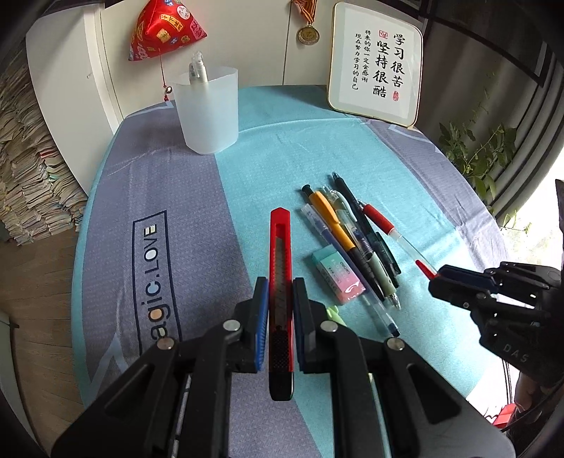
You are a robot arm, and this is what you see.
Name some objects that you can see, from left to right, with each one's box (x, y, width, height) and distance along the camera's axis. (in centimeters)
1. white plastic cup: [171, 67, 68, 88]; 20.1 cm
2. clear blue pen: [301, 204, 99, 133]; 19.8 cm
3. black pen: [332, 172, 69, 116]; 18.7 cm

